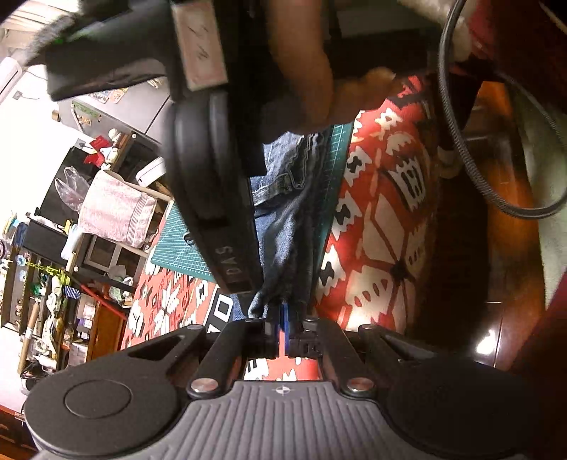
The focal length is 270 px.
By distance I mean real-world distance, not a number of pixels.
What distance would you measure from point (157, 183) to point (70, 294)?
3.178 ft

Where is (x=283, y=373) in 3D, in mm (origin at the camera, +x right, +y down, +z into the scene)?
(0, 88, 170)

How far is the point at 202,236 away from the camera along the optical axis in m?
0.087

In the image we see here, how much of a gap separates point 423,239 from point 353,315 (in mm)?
78

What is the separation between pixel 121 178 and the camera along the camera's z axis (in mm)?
1118

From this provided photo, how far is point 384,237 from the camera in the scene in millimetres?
162

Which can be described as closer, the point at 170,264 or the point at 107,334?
the point at 170,264

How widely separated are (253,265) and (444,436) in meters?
0.090

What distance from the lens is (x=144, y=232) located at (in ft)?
3.932

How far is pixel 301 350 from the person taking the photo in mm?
107

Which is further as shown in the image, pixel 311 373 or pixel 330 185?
pixel 330 185

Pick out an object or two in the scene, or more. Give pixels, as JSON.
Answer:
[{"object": "black cable", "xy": [461, 142]}, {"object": "jeans", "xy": [287, 226]}]

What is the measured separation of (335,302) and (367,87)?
0.413ft

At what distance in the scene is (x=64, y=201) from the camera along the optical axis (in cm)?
132.1

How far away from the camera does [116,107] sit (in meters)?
1.284

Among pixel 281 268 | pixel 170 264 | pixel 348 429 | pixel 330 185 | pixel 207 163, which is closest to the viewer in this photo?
pixel 348 429

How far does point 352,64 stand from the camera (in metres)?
0.082

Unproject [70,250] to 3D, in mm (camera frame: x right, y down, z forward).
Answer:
(-1278, 18, 1202)
